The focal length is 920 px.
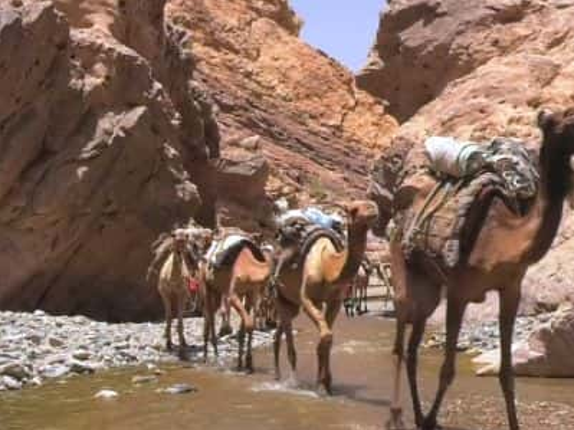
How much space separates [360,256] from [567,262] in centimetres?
698

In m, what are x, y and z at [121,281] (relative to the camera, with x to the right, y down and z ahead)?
(-3.88, 1.56, 21.71)

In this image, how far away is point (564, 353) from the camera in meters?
11.3

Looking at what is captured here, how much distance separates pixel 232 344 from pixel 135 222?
5.98 meters

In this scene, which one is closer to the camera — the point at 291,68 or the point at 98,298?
the point at 98,298

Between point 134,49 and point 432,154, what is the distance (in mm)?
16748

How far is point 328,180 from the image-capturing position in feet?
176

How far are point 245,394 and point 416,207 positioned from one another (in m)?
3.34

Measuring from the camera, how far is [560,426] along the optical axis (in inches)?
323

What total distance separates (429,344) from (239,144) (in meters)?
30.1

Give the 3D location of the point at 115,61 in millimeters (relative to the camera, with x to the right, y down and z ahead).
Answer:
(-3761, -3381, 20416)

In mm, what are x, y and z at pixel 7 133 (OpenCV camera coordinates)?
(-5401, -1585, 17984)

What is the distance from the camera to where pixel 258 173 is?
35359mm

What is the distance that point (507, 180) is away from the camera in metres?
7.36

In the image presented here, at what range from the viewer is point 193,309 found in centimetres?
2274

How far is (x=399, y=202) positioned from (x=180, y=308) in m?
8.85

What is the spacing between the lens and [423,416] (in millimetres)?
8340

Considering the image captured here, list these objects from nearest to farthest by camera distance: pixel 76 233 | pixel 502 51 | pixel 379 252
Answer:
pixel 76 233, pixel 502 51, pixel 379 252

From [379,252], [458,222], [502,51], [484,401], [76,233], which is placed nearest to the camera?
[458,222]

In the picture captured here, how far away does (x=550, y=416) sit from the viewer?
28.5 ft

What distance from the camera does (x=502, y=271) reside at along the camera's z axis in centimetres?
706

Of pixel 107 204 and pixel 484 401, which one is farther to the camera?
pixel 107 204

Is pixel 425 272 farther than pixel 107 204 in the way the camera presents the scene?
No
